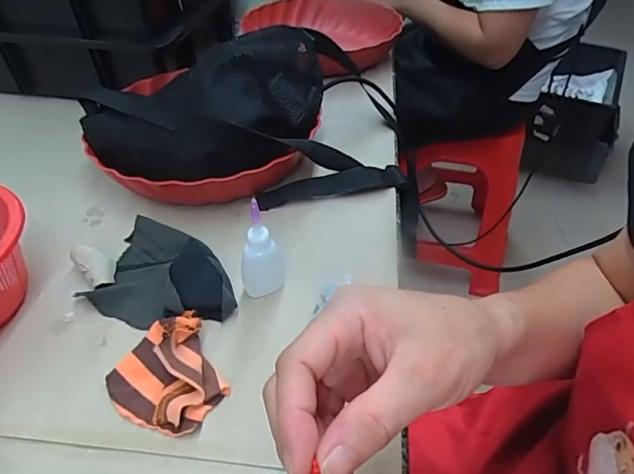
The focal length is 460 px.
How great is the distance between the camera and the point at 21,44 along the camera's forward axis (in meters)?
0.555

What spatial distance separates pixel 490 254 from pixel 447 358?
101.2 cm

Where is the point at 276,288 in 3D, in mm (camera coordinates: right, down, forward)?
(-33, 43, 376)

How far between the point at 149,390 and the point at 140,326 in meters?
0.059

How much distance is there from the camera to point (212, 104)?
1.355 ft

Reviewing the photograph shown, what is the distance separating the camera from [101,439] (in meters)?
0.288

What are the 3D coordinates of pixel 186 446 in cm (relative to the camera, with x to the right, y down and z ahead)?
(-8.1, 13.1, 28.5)

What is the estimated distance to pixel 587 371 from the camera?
25.1 centimetres

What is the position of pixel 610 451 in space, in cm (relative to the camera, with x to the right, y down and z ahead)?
(14.2, 10.5, 22.1)

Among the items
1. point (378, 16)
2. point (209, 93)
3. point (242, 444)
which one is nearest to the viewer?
point (242, 444)

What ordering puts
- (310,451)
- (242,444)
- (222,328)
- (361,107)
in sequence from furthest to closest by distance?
(361,107) > (222,328) > (242,444) > (310,451)

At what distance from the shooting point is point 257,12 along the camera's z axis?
0.744 m

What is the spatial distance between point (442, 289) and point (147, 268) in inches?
38.91

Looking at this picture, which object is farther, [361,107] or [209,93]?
[361,107]

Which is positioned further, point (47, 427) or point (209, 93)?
point (209, 93)

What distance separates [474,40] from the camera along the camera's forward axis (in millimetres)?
797

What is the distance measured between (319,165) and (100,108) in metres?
0.220

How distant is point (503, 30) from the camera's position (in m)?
0.749

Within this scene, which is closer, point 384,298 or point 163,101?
point 384,298

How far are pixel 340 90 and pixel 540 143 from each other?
3.869ft

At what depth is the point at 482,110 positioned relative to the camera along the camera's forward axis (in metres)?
0.890

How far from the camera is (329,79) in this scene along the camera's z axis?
2.085ft

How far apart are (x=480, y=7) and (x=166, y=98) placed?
1.954ft
